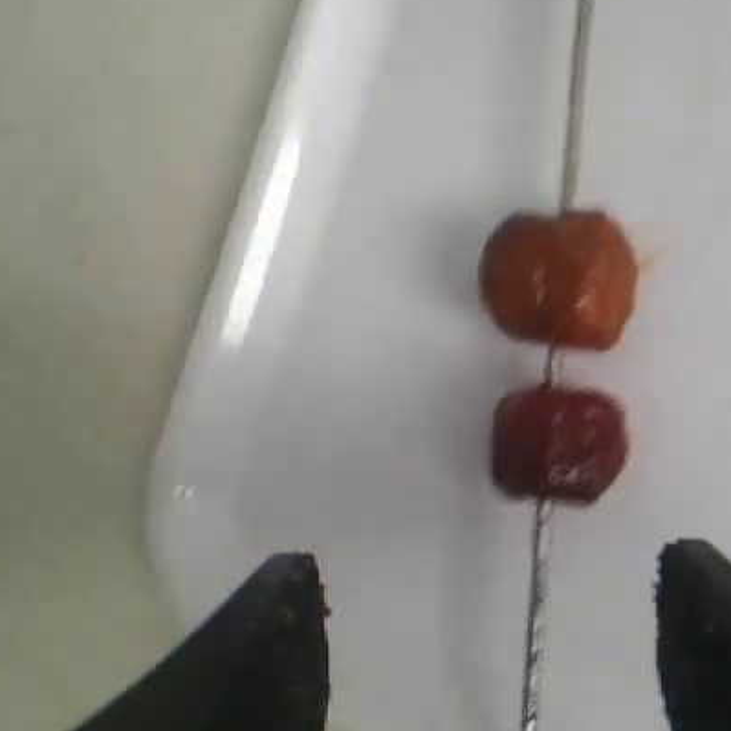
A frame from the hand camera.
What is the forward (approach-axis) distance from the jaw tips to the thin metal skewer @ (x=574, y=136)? 3.2 in.
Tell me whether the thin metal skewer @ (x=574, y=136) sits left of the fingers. No.
